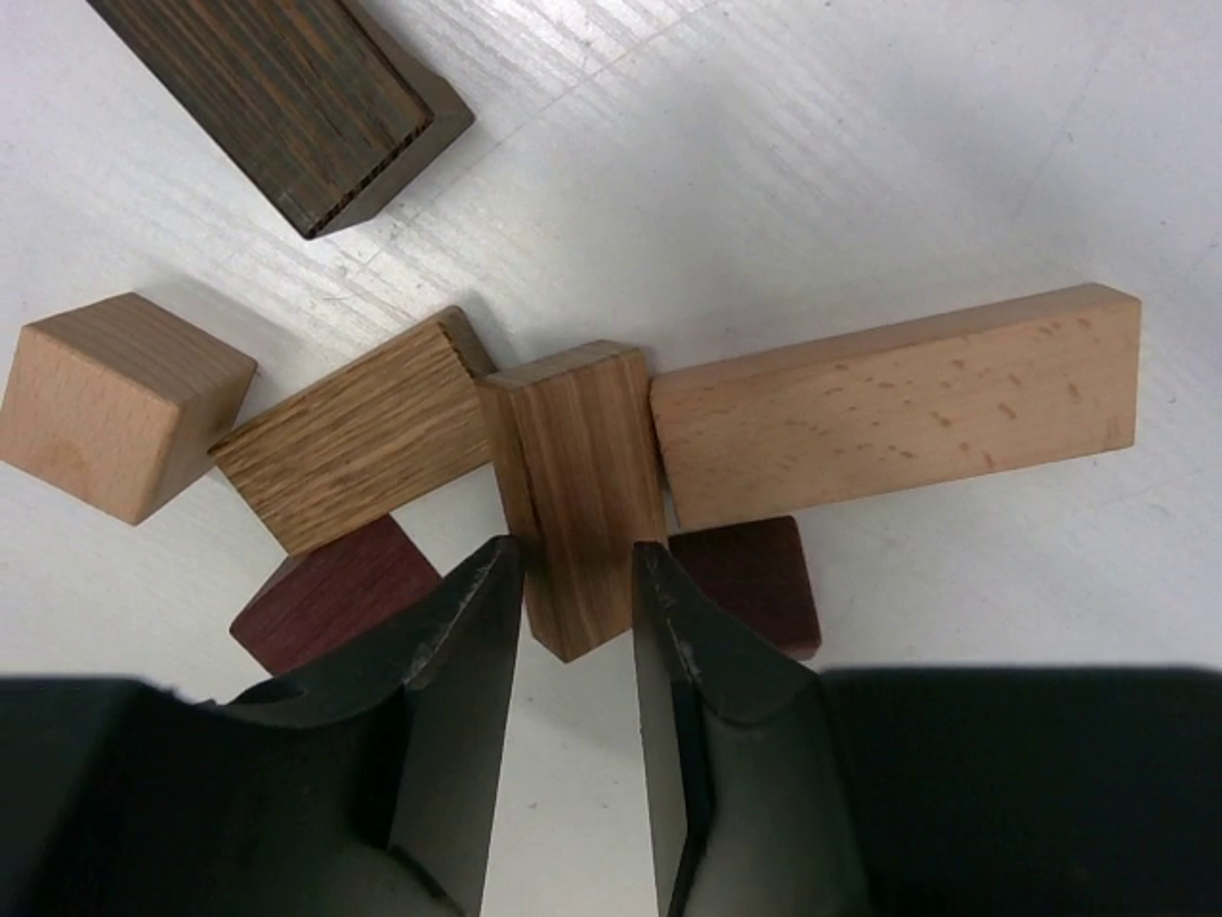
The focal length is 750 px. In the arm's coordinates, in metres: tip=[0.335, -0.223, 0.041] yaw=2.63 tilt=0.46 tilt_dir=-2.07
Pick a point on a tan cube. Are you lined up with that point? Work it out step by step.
Tan cube: pixel (121, 396)
Where the gripper would land: (576, 555)
Offset right in the picture: about -0.081 m
Offset up in the picture: about 0.035 m
Picture right, in the arm's axes = (cos(yaw), sin(yaw)) = (cos(2.63), sin(2.63)) = (-0.872, 0.490)
Picture up, in the arm's axes = (-sin(yaw), cos(yaw)) = (-0.490, -0.872)
Move = offset right * picture right + offset up * picture up = -0.081 * (-0.872, 0.490) + 0.035 * (-0.490, -0.872) = (0.053, -0.070) m
Goal = tip + move = (0.335, -0.223) + (0.053, -0.070) = (0.388, -0.293) m
Distance to move = sqrt(0.053^2 + (-0.070)^2) = 0.088 m
Lined up (within 0.02 m)? 0.088 >= 0.02, so no
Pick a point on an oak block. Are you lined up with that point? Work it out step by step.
Oak block: pixel (569, 430)
Where the gripper would land: (576, 555)
Offset right in the picture: about -0.001 m
Offset up in the picture: about 0.027 m
Picture right, in the arm's axes = (cos(yaw), sin(yaw)) = (cos(2.63), sin(2.63)) = (-0.872, 0.490)
Picture up, in the arm's axes = (-sin(yaw), cos(yaw)) = (-0.490, -0.872)
Move = offset right * picture right + offset up * picture up = -0.001 * (-0.872, 0.490) + 0.027 * (-0.490, -0.872) = (-0.012, -0.024) m
Goal = tip + move = (0.335, -0.223) + (-0.012, -0.024) = (0.323, -0.247) m
Distance to move = sqrt((-0.012)^2 + (-0.024)^2) = 0.027 m
Lined up (within 0.02 m)? 0.027 >= 0.02, so no
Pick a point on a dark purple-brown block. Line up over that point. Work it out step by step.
Dark purple-brown block: pixel (329, 593)
Where the gripper would land: (576, 555)
Offset right in the picture: about -0.057 m
Offset up in the picture: about -0.016 m
Picture right, in the arm's axes = (cos(yaw), sin(yaw)) = (cos(2.63), sin(2.63)) = (-0.872, 0.490)
Picture up, in the arm's axes = (-sin(yaw), cos(yaw)) = (-0.490, -0.872)
Move = offset right * picture right + offset up * picture up = -0.057 * (-0.872, 0.490) + (-0.016) * (-0.490, -0.872) = (0.058, -0.014) m
Goal = tip + move = (0.335, -0.223) + (0.058, -0.014) = (0.393, -0.237) m
Distance to move = sqrt(0.058^2 + (-0.014)^2) = 0.060 m
Lined up before the move (within 0.02 m)? 0.060 >= 0.02, so no
